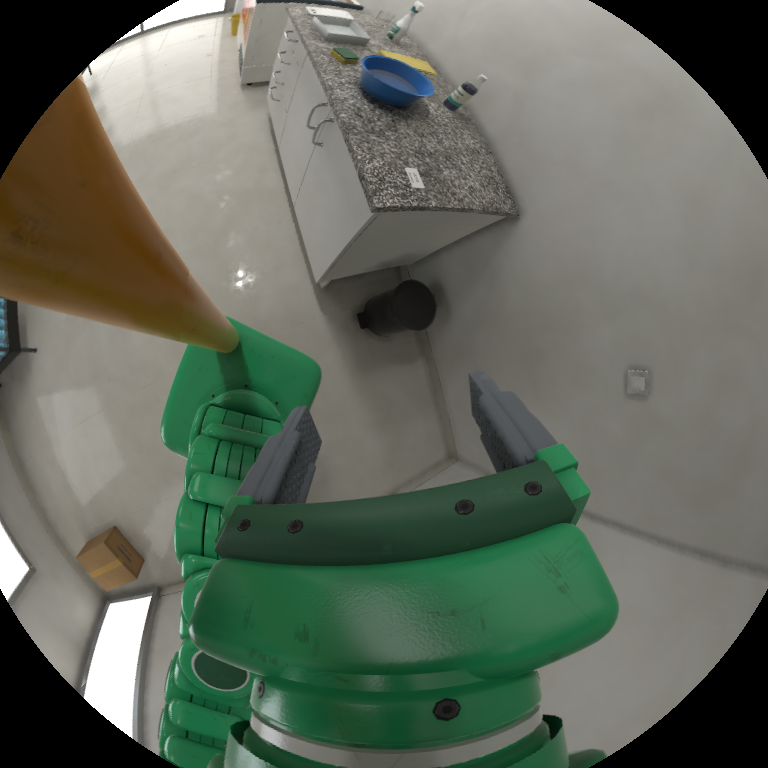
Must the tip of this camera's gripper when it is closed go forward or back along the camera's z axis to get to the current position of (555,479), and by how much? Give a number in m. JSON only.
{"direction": "back", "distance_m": 0.100}

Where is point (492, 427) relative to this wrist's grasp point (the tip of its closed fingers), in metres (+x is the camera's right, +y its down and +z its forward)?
(0.046, 0.004, -0.041)

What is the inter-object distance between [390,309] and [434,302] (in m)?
0.240

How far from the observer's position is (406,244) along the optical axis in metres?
0.949

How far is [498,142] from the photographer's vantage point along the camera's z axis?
62.5 centimetres

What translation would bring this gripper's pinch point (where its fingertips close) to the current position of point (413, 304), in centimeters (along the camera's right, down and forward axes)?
(13.0, -37.8, 100.0)

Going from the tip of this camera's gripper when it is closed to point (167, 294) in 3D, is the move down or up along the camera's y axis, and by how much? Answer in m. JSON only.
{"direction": "up", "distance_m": 0.058}

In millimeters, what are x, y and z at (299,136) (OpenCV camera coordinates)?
(-357, -1046, 714)

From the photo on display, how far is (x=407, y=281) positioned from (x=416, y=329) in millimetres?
232

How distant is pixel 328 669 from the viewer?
0.025 m

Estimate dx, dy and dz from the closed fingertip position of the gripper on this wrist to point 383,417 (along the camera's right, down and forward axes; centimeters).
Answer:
(-0.7, 18.6, 141.7)

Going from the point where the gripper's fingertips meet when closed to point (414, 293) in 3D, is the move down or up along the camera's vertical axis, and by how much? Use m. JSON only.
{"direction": "up", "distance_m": 0.432}

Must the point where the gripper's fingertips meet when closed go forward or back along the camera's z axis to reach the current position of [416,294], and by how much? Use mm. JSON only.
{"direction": "forward", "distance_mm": 1004}

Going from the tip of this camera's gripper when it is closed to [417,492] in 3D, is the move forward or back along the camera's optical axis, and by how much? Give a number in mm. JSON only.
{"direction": "back", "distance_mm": 90}

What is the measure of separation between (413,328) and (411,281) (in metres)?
0.226

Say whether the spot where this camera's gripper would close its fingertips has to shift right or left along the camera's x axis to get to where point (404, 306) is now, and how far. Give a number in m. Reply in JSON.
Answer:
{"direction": "right", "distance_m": 0.088}

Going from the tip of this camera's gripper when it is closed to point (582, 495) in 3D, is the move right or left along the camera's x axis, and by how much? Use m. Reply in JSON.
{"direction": "right", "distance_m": 0.052}

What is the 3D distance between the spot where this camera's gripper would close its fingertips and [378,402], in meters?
1.398

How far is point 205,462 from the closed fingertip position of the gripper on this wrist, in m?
0.250

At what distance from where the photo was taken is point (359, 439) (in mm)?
1512
